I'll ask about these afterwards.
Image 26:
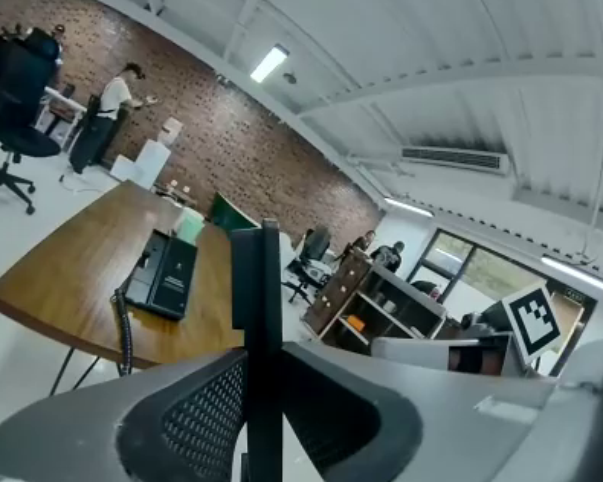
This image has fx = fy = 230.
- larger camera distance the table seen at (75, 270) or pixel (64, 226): Pixel (64, 226).
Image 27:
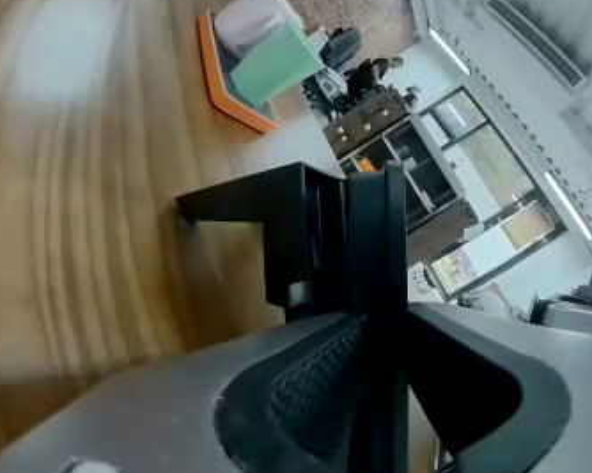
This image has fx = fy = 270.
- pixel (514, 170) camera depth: 3.19 m.
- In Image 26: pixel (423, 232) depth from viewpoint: 4.60 m.
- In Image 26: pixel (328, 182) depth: 4.41 m.
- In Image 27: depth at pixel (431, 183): 1.68 m.
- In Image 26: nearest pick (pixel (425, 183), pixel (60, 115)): Pixel (60, 115).
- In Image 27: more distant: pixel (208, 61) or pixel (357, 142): Pixel (357, 142).
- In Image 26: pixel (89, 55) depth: 1.86 m.
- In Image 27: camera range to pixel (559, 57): 1.15 m.
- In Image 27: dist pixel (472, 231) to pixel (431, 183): 0.45 m.
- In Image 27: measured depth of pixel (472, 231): 1.61 m.
